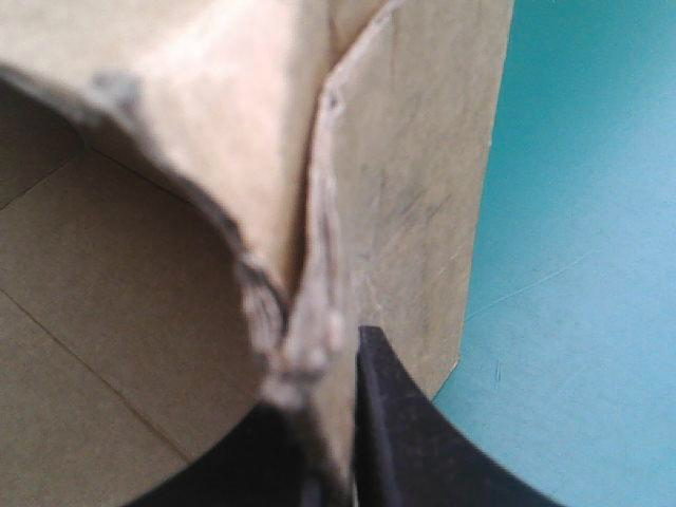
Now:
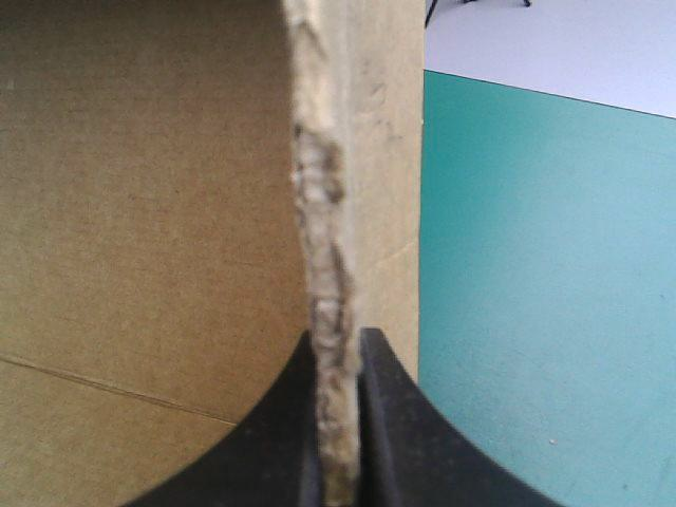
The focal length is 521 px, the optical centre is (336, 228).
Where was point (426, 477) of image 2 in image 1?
on the gripper
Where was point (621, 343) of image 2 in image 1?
out of view
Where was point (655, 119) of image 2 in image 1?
out of view
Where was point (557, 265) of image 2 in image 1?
[636, 122]
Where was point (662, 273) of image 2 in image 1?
out of view
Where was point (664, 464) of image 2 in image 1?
out of view
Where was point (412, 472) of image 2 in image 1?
on the gripper
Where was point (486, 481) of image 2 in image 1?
on the gripper
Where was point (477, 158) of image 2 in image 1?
out of view
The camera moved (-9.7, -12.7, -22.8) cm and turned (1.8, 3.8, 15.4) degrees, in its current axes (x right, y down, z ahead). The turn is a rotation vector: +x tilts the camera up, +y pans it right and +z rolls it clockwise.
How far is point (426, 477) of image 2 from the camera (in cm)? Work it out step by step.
Match in image 1: it moves with the camera, so can't triangulate
Estimated depth ≈ 6.5 cm
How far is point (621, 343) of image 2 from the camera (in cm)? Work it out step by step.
Match in image 1: out of view, so can't triangulate
Estimated depth ≈ 48.1 cm
